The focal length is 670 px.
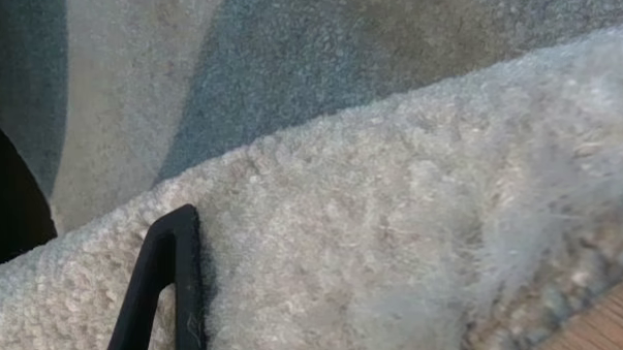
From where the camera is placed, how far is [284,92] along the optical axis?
295 mm

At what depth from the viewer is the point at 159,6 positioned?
1.031 feet

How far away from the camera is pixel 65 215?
47.8 cm

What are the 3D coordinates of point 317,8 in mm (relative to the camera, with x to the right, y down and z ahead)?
(0, -63, 265)

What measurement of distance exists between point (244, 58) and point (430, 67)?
0.088m

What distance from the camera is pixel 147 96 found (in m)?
0.355

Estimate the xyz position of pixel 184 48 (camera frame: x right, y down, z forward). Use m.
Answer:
(-0.062, -0.061, 0.319)

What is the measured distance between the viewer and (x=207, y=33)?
0.305m

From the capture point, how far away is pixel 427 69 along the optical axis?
0.250m

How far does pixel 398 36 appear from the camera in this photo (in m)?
0.250

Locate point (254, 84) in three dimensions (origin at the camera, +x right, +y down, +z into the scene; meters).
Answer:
(-0.027, -0.041, 0.303)

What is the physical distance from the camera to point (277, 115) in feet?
0.992

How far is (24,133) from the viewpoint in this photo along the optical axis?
1.499ft
